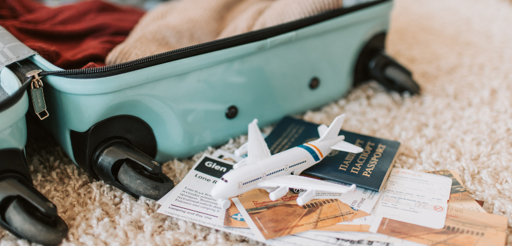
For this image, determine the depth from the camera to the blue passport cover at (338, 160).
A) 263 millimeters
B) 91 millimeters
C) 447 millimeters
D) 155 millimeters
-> C)
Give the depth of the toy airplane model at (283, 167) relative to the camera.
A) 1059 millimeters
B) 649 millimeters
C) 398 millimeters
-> C)
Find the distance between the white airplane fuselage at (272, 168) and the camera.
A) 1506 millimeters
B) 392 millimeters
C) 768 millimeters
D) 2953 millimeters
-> B)
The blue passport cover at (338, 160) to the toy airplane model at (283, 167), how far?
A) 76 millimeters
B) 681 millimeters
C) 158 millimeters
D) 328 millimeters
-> A)
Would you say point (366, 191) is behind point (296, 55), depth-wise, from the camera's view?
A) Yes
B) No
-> B)
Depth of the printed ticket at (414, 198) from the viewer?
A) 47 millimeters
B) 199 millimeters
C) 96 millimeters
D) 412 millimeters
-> D)
